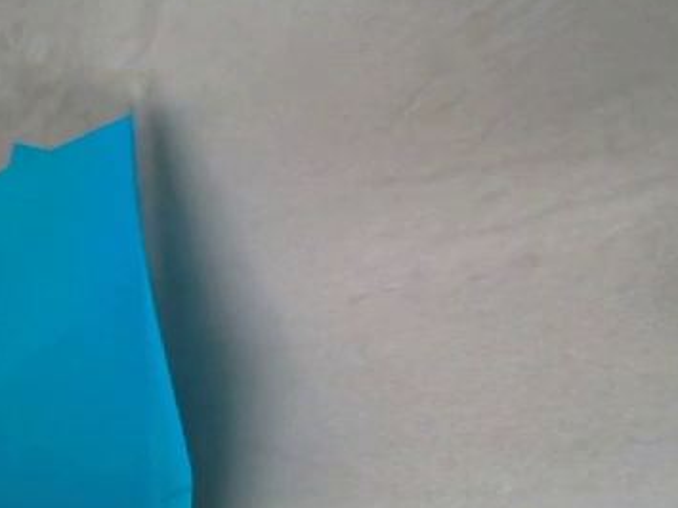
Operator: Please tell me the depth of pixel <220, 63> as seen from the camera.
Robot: 7.4 inches
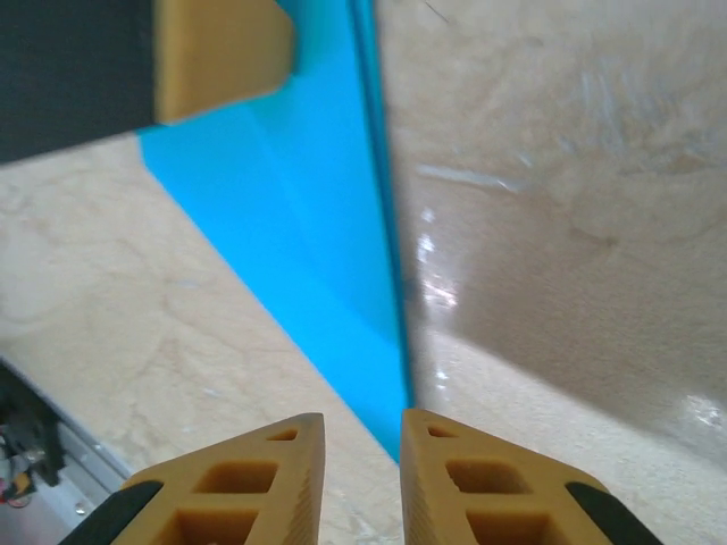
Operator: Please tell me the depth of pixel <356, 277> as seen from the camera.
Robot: 4.8 inches
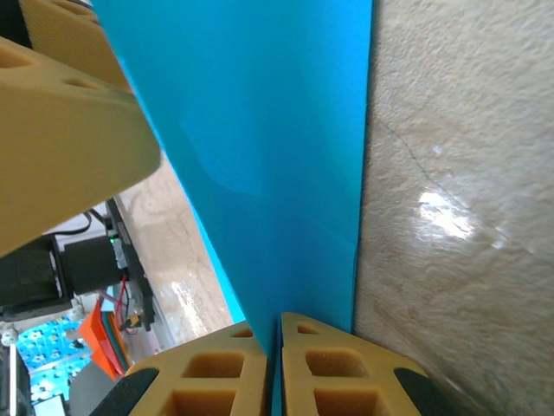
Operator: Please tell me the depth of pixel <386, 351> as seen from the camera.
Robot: 2.8 inches
